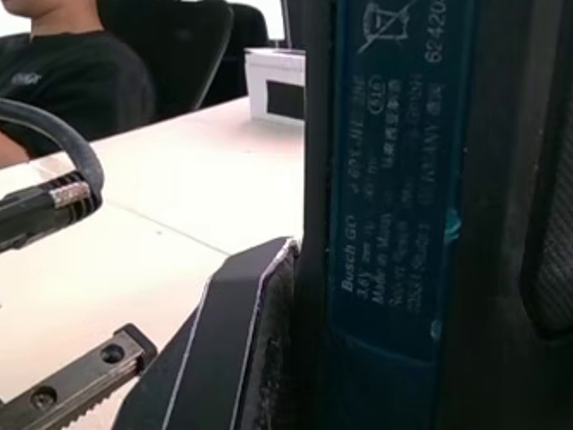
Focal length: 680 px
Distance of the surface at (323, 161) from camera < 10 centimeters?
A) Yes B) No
A)
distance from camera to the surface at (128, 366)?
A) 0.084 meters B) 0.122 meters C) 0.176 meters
C)
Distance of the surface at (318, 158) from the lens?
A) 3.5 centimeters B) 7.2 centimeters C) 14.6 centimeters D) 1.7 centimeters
B)
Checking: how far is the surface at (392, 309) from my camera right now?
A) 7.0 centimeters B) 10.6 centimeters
A)
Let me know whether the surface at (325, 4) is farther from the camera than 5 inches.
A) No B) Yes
A)
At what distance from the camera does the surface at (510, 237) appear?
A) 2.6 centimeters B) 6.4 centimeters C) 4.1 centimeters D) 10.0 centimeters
B)
